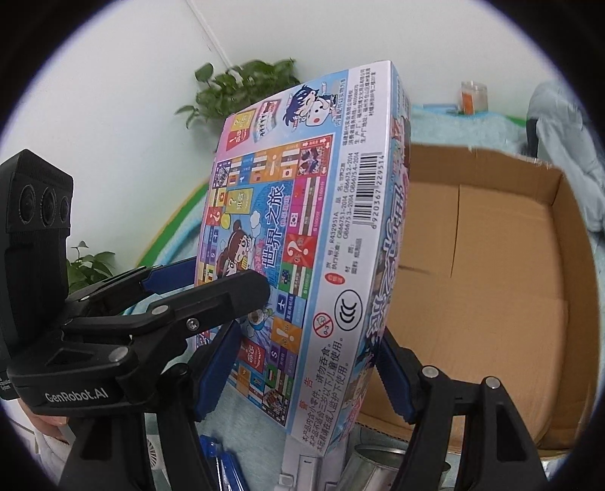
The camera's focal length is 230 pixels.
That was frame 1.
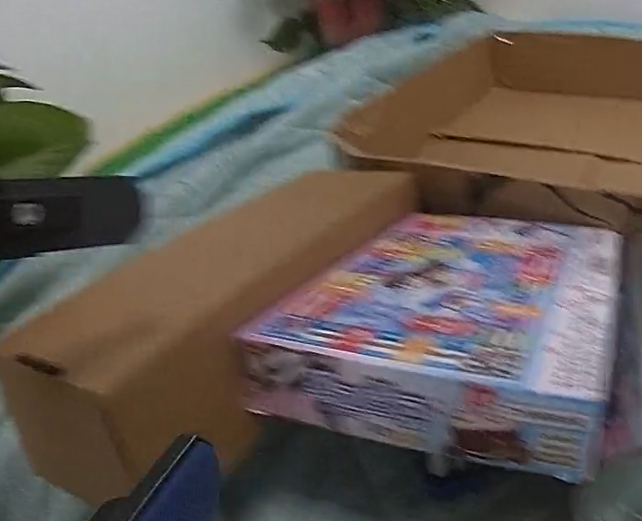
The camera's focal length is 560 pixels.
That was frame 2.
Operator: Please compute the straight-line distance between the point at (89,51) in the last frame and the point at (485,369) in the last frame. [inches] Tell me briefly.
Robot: About 35.8 inches apart.
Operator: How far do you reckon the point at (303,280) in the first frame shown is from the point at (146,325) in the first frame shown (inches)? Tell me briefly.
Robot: It comes to 2.6 inches.
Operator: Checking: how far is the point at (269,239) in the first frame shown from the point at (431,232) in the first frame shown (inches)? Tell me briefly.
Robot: I'd say 10.1 inches.
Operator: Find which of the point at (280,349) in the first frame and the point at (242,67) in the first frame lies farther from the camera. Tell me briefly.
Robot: the point at (242,67) in the first frame
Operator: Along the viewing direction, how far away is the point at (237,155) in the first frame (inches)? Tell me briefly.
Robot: Roughly 5.2 inches.
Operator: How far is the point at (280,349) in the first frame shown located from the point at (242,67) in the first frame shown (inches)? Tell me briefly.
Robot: Best guess: 37.1 inches.
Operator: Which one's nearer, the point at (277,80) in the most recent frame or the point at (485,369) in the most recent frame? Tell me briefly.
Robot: The point at (485,369) in the most recent frame is the nearer one.
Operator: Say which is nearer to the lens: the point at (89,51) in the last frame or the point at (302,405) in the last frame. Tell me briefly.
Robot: The point at (302,405) in the last frame is closer.
